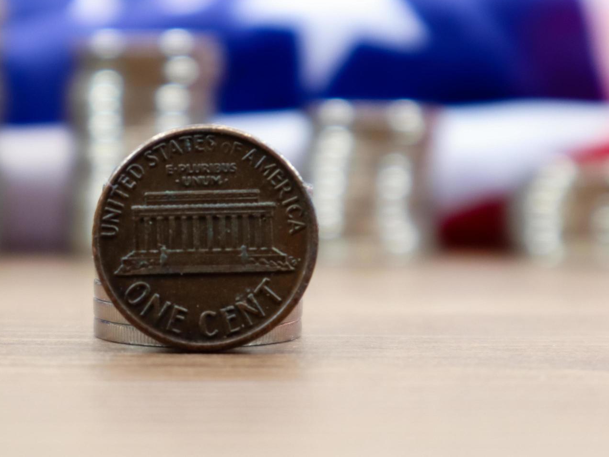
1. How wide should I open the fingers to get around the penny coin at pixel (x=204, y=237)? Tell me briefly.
It measures about 0.7 in.
